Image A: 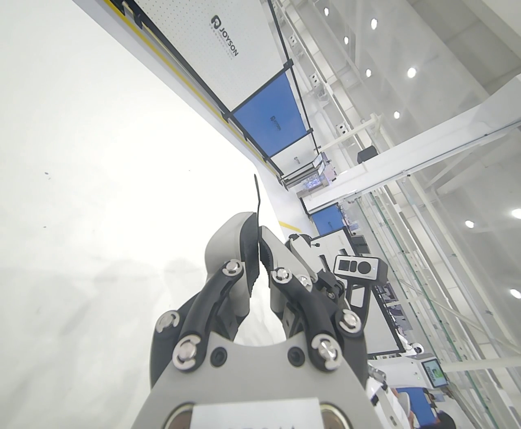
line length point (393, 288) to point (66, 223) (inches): 235
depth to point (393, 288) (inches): 182
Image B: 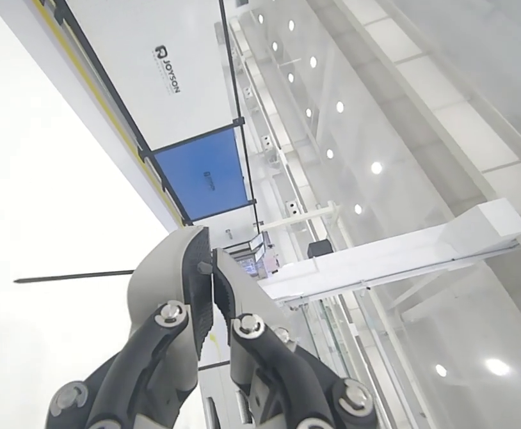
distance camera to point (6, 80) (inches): 11
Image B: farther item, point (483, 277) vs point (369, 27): point (369, 27)
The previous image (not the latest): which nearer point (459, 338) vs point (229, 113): point (229, 113)
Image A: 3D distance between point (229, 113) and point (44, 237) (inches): 105
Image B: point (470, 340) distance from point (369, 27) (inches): 146
